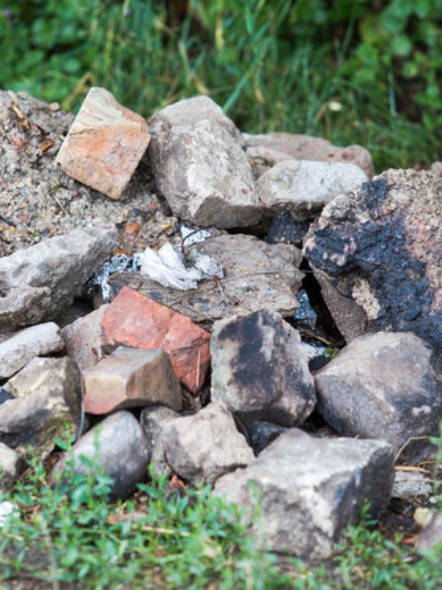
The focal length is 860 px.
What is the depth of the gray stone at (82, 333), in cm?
299.4
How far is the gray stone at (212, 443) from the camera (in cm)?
250.8
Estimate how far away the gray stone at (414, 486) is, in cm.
260.5
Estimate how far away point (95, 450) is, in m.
2.498
